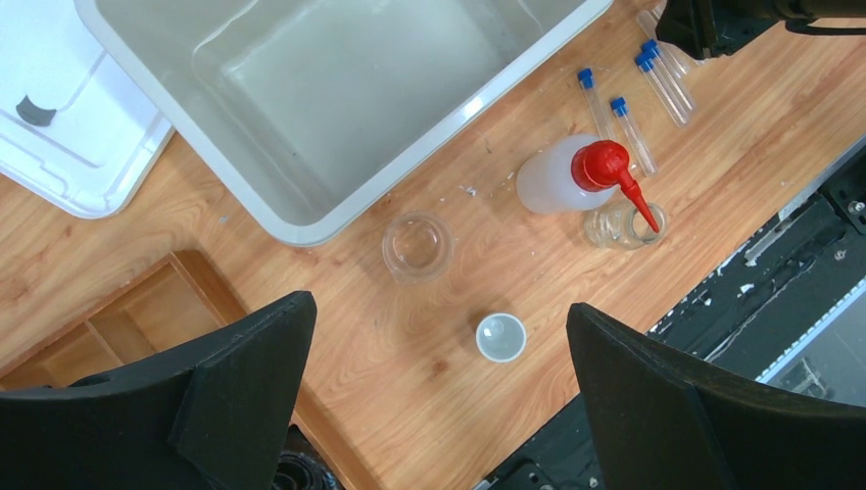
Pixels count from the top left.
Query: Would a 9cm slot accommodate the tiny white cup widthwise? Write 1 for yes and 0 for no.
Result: 1
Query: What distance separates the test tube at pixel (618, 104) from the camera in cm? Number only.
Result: 42.6
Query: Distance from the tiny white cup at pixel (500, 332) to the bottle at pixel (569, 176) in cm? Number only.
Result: 16.1
